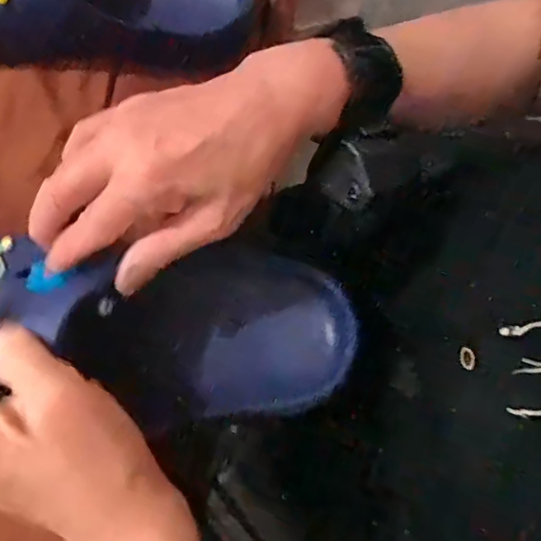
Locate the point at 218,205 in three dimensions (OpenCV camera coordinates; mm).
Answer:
(-26, -32, 258)

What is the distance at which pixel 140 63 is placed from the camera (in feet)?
1.328

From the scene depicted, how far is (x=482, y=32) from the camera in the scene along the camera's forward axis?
0.320 m

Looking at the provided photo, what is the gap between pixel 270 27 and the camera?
407 mm

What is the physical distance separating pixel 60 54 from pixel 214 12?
11.9 cm

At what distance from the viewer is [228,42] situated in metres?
0.408

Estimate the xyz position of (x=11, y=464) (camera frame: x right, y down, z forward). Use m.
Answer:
(-0.104, 0.075, 0.227)

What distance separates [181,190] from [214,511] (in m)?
0.152

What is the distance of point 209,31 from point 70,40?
0.104 metres

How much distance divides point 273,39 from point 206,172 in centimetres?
21.2

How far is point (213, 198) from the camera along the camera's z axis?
256mm

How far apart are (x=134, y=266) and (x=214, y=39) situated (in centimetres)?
22.2

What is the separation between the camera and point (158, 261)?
27.0cm

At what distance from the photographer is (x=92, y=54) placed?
0.392 meters

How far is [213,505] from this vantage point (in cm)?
28.4

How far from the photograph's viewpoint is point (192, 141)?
0.241 metres

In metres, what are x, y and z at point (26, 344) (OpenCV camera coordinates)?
(-0.103, 0.029, 0.234)
